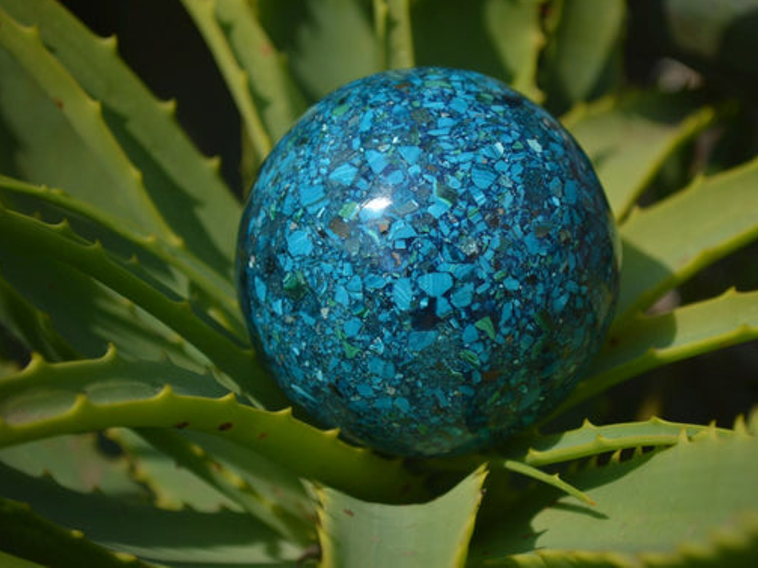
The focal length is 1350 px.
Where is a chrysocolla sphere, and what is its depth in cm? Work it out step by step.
Position in the image: (427, 261)
Edge pixels: (421, 68), (433, 454)
Apparent size = √((433 − 421)² + (454 − 68)²) = 386 px
True size ≈ 7.5 cm
Depth = focal length × true size ÷ apparent size = 1350 × 7.5 ÷ 386 = 26.2 cm
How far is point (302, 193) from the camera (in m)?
0.264
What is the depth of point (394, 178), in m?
0.257
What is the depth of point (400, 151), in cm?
26.0
